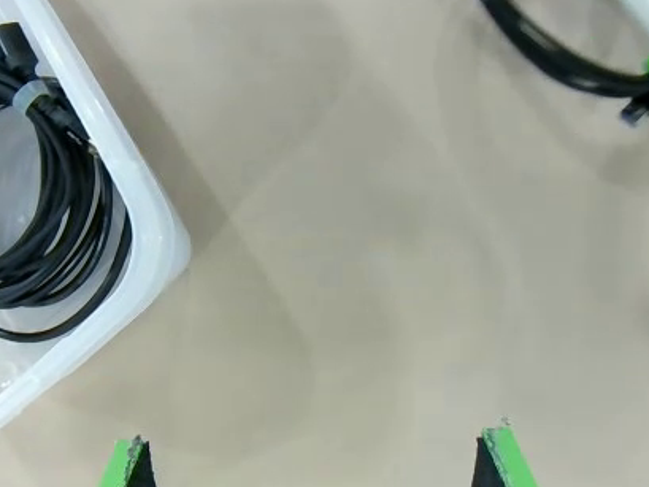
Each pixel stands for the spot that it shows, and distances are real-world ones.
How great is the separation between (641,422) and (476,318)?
0.130 metres

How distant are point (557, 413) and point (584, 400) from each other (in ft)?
0.062

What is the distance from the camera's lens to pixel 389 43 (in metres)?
0.334

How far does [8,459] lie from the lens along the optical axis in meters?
0.346

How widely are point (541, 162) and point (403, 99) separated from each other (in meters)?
0.090

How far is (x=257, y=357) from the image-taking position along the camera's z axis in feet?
1.092

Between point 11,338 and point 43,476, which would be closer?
point 11,338

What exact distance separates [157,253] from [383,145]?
0.158m

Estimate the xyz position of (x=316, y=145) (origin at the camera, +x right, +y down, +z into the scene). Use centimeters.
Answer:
(-0.5, -5.8, 33.5)

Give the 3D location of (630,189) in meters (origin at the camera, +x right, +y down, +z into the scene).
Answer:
(0.186, -0.036, 0.317)

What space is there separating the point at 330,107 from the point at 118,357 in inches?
7.93

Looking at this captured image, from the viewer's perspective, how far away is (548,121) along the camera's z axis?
0.324 meters

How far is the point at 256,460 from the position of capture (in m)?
0.330

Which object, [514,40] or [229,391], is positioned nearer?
[514,40]

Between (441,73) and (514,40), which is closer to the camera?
(514,40)

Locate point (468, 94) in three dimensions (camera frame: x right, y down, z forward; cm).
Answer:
(8.5, -9.0, 32.9)

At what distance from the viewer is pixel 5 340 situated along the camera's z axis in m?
0.334

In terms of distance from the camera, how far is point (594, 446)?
0.312 metres

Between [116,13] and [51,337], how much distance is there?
0.708ft

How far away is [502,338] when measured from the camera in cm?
32.1

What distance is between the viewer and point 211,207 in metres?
0.339
